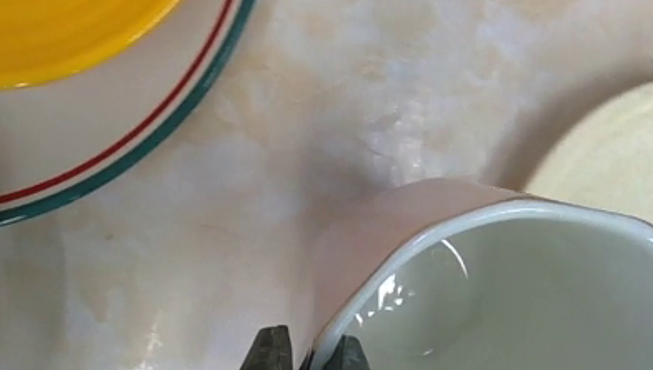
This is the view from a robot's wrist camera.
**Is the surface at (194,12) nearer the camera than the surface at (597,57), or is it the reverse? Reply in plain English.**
The surface at (194,12) is closest.

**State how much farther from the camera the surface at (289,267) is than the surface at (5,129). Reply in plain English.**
3.5 centimeters behind.

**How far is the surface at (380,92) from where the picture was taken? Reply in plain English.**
It's 25.0 centimeters away.

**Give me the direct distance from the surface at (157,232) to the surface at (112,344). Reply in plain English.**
Roughly 4.0 centimeters in a straight line.

